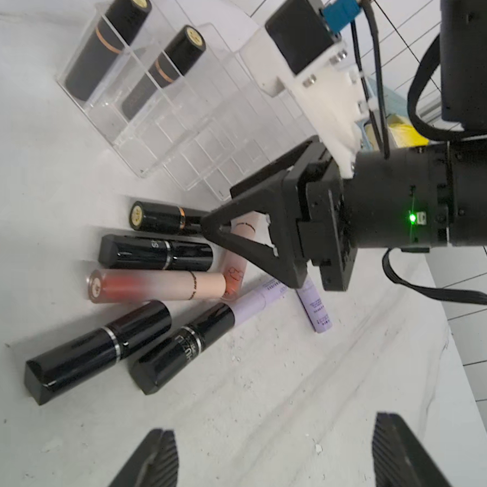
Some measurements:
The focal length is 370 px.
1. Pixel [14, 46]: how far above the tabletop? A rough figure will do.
0 inches
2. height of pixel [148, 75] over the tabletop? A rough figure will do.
2 inches
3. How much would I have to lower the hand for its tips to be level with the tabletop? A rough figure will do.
5 inches
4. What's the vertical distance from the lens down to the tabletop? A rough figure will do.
8 inches
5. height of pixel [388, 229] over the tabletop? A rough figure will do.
5 inches
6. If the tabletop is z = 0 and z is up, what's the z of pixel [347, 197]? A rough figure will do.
5 inches
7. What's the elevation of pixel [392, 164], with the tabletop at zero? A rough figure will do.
6 inches
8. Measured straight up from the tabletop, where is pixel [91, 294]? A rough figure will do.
0 inches
